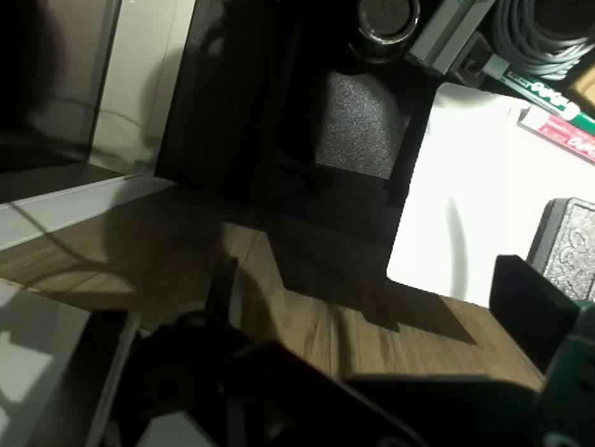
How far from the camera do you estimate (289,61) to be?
0.51 m

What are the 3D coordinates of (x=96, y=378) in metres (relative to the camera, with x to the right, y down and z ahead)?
(-0.040, 0.031, 0.091)

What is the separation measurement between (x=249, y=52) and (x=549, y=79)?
11.86 inches

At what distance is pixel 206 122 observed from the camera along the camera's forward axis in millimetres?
529

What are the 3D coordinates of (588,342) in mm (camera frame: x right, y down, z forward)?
(61, 25, 99)

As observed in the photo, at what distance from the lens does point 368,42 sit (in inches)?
17.87

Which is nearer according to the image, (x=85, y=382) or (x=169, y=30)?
(x=85, y=382)

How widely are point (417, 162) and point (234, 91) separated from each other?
0.708 ft

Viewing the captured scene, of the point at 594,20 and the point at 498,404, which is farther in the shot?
the point at 594,20

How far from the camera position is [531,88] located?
1.443 ft

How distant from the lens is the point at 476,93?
0.45m

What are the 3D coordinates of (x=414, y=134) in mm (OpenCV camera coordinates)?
(124, -94, 495)

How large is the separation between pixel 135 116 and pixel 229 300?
1.440 ft

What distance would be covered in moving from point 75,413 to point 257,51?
1.581 feet

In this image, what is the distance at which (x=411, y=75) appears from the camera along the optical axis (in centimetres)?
48.6

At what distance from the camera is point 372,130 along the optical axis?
50.4 cm

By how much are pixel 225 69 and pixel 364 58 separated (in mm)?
153

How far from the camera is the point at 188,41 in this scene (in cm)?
50.0

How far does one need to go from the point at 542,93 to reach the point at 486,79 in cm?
5.2

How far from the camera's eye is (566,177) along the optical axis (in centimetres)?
44.8
